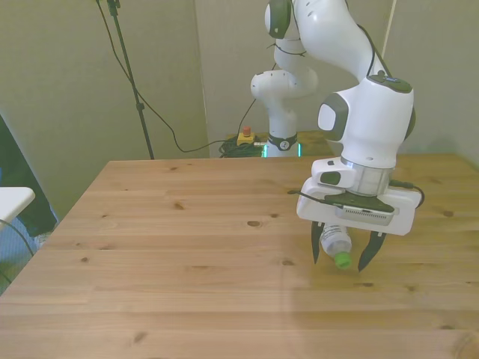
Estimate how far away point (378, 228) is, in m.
0.514
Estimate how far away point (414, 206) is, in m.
0.488
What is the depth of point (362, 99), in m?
0.443
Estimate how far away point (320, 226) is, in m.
0.542
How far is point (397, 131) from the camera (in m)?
0.431
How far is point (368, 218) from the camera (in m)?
0.510
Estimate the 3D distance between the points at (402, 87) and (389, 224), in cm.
23.0
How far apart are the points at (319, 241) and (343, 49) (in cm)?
39.5
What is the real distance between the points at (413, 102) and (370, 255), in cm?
27.9
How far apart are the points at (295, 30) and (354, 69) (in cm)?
22.0
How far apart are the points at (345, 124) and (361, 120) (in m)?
0.041
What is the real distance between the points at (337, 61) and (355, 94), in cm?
20.9
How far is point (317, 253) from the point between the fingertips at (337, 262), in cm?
4.7
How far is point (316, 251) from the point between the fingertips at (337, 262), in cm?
5.1
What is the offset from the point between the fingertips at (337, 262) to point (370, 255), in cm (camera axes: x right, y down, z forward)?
5.2, -2.3, -3.2
